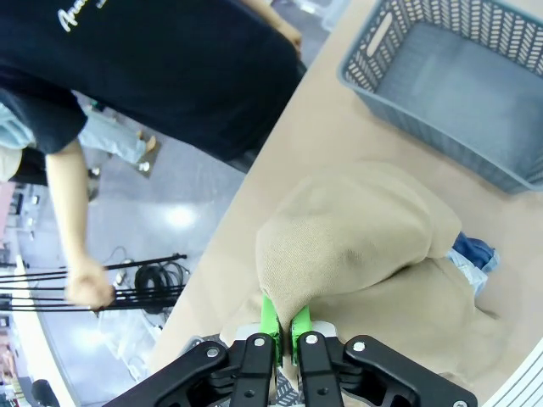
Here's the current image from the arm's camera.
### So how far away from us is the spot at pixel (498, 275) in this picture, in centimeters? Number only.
35.1

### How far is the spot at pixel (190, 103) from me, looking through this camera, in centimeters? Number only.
50.2

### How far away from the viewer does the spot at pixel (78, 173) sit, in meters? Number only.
0.469

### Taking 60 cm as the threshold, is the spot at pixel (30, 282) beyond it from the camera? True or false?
True

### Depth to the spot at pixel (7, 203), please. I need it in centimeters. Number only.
309.9

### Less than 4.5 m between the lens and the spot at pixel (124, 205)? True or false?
True

